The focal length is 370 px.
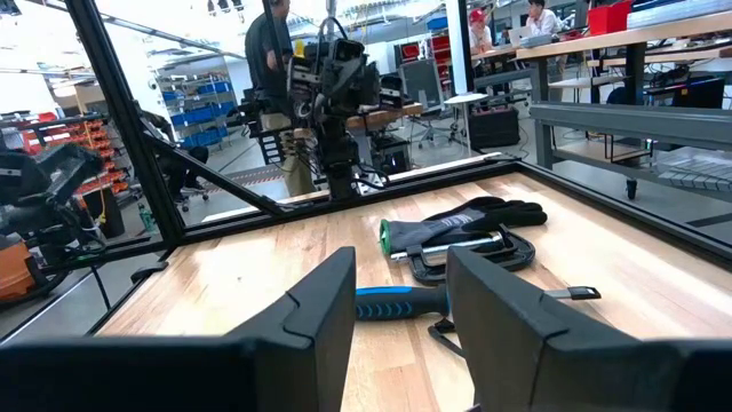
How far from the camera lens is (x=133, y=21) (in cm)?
452.7

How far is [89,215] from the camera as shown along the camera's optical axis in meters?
3.413

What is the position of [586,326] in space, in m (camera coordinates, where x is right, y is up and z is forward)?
(0.037, -0.021, 0.062)

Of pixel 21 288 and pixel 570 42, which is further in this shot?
pixel 21 288

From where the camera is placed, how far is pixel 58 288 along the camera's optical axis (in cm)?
288.7

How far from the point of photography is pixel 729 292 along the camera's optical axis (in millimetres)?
329

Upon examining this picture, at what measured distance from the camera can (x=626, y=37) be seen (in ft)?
4.358

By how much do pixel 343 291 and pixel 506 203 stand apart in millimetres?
549

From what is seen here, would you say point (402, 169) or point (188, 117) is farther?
point (188, 117)

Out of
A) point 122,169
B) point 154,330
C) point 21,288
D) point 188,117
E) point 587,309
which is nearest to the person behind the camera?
point 587,309

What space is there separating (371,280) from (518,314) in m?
0.425

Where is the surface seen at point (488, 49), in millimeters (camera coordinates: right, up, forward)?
(1847, 2286, 5468)

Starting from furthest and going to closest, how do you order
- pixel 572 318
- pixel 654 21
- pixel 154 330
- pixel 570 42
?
1. pixel 570 42
2. pixel 654 21
3. pixel 154 330
4. pixel 572 318

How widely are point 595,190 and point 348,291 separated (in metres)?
0.609

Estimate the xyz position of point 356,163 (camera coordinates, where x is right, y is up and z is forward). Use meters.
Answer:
(-0.017, 0.082, 0.748)

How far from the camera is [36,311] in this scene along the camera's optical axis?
8.266ft

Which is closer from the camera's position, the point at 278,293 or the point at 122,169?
the point at 278,293

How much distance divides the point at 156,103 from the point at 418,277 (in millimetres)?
5321

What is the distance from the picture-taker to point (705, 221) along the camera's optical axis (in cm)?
197.4

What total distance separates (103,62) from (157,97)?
480.5cm

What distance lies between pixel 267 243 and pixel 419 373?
1.448ft

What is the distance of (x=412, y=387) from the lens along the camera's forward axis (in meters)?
0.304

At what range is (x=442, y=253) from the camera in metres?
0.491
